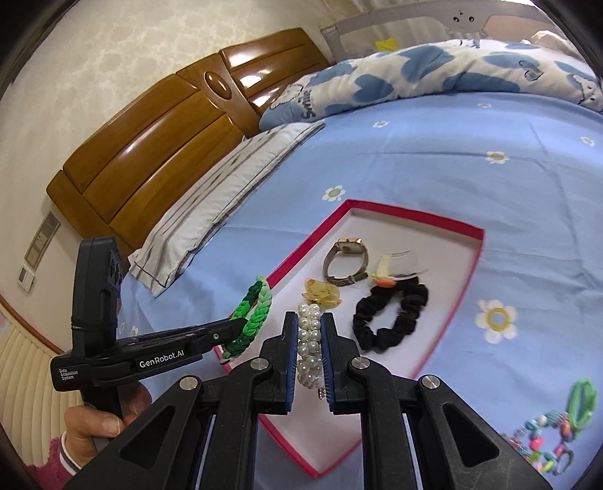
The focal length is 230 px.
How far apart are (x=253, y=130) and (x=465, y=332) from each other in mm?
1149

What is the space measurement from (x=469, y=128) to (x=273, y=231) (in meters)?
0.487

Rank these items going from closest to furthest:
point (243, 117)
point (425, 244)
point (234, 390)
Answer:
point (234, 390), point (425, 244), point (243, 117)

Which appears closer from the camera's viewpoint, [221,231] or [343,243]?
[343,243]

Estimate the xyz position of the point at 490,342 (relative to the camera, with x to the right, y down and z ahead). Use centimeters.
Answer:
(16.5, 7.5, 14.9)

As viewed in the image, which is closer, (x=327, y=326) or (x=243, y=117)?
(x=327, y=326)

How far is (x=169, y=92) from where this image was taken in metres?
0.680

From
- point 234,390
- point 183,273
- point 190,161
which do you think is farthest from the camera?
point 190,161

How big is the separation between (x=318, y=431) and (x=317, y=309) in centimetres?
13.1

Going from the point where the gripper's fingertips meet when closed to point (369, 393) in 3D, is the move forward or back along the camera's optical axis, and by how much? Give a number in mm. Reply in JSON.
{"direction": "back", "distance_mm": 67}

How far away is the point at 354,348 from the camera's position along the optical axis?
90 mm

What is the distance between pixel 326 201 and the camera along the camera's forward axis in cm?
41.3

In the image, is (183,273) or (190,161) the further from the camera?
(190,161)

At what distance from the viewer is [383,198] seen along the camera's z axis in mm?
346

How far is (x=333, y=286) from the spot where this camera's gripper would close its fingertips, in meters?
0.123

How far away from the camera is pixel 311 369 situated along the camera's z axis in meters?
0.111

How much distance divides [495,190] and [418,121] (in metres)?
0.339

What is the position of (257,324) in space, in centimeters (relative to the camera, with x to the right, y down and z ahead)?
(-4.5, 6.0, 20.2)

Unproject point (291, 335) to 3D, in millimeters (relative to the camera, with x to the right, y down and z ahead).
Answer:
(-6, 33, 97)

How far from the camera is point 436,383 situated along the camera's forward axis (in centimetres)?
6.2

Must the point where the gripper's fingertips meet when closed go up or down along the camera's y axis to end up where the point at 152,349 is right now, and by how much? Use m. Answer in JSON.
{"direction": "down", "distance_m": 0.018}

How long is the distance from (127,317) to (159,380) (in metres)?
0.301

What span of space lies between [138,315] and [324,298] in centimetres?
47.9

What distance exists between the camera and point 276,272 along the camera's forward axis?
302mm

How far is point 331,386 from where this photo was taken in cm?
7.2

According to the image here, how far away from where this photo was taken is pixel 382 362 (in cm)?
19.0

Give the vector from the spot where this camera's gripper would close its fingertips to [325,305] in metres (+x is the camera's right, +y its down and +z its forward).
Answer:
(0.020, 0.016, 0.127)
